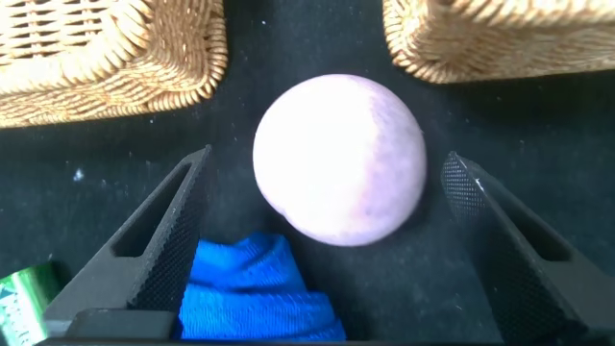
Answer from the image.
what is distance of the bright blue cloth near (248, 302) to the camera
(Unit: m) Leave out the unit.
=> 0.127
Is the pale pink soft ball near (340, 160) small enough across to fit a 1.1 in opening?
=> no
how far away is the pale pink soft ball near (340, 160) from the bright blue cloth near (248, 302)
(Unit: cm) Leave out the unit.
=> 7.1
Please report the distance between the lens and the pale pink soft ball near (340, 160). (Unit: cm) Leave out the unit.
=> 10.3
